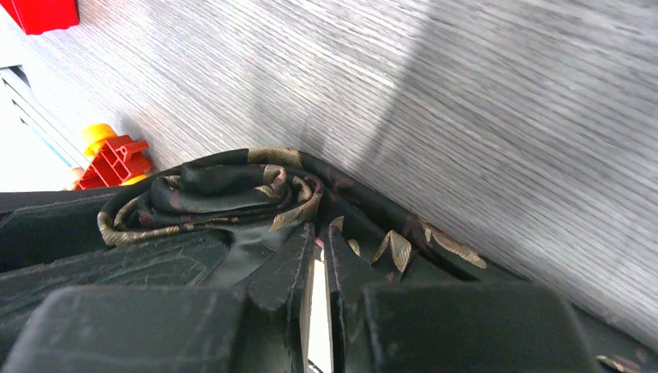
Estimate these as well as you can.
(1) Work out how much farther the surface at (x=100, y=223) lies from the camera than the surface at (x=89, y=334) does.
Solution: about 82 mm
(2) Which of these is closer to the viewer: the surface at (x=28, y=179) or the surface at (x=112, y=228)?
Solution: the surface at (x=112, y=228)
(3) From where this photo was taken, how far away is the surface at (x=618, y=281)?
Solution: about 100 mm
(4) How far does the camera sit from the surface at (x=430, y=74)?
Solution: about 105 mm
